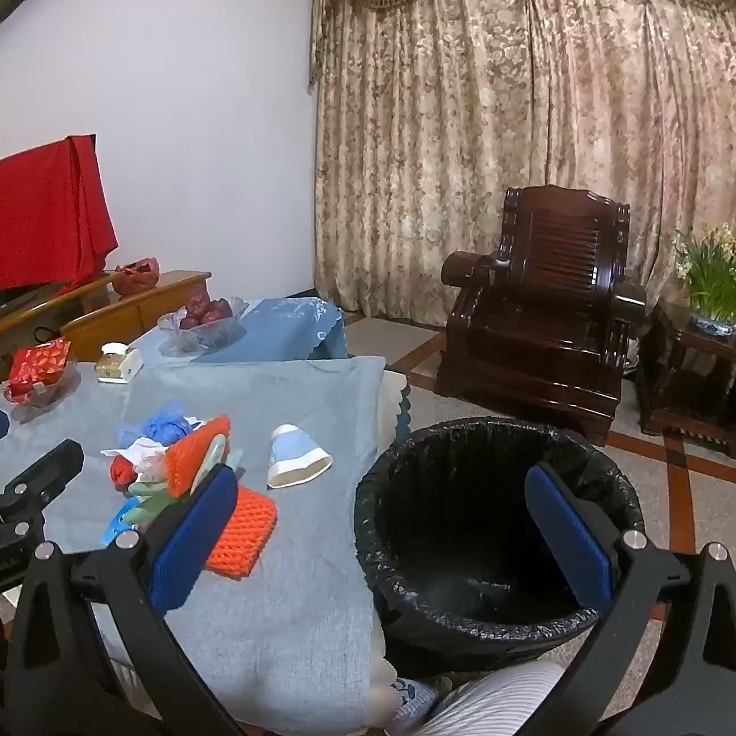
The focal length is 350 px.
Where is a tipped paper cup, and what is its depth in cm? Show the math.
Pixel: (296, 456)
Edge pixels: (270, 455), (332, 462)
Span in the image = sqrt((332 - 270)**2 + (462 - 455)**2) = 62 px
Real span ~ 8.0 cm
Distance = focal length * real span / span in the image = 350 * 8.0 / 62 = 45.2 cm
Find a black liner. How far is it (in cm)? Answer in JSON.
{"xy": [495, 538], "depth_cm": 50.2}
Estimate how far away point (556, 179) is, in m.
1.508
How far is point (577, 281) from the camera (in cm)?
151.2
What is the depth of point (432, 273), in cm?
224.6
